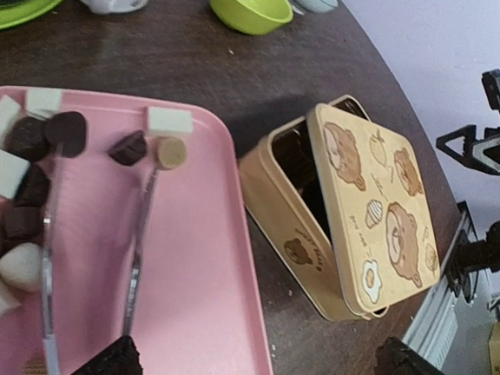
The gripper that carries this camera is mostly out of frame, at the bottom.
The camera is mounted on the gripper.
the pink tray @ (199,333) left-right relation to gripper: Left
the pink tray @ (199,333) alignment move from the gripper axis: 4 centimetres to the left; 7 centimetres down
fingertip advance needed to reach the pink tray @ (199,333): 7 centimetres
